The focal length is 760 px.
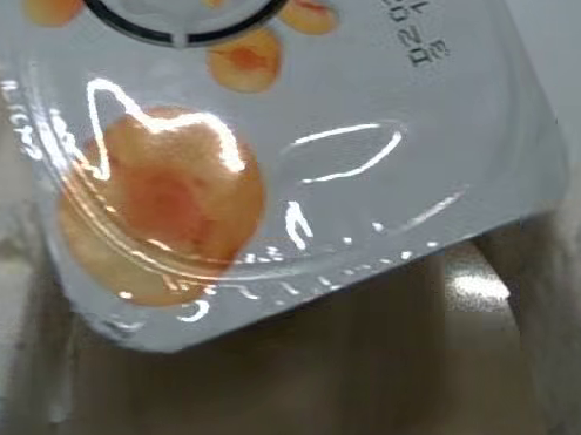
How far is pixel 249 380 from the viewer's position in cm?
13.6

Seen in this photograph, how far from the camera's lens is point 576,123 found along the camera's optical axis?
0.494ft

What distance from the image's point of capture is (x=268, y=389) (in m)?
0.136

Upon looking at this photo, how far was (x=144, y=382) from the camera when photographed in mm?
134

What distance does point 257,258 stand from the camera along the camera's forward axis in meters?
0.076

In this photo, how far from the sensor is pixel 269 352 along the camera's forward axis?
0.138 m

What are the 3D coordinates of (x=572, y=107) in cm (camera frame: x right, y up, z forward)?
(5.4, 2.2, 15.2)

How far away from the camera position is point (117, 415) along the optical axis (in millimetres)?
132

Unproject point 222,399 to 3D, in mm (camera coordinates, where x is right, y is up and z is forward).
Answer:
(-12, -32, 135)

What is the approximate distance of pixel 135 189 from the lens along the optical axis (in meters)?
0.077

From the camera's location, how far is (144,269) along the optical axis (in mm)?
75
